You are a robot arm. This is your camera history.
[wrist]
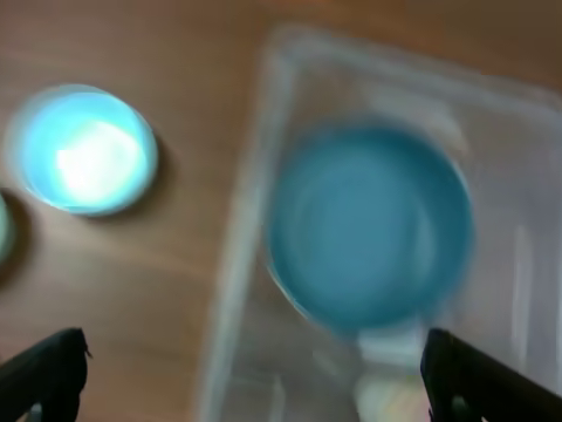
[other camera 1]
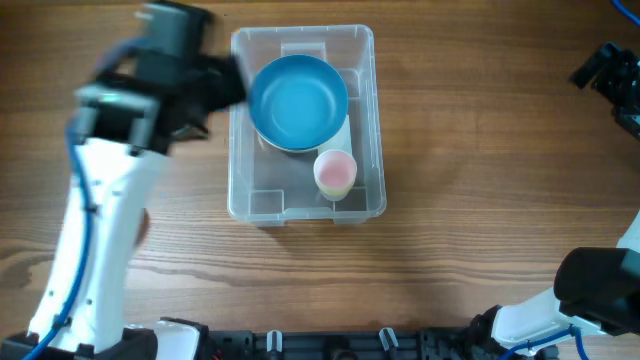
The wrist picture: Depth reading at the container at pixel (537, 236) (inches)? Close to 18.0 inches.
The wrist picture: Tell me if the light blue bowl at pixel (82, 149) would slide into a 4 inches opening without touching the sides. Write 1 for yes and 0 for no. 0
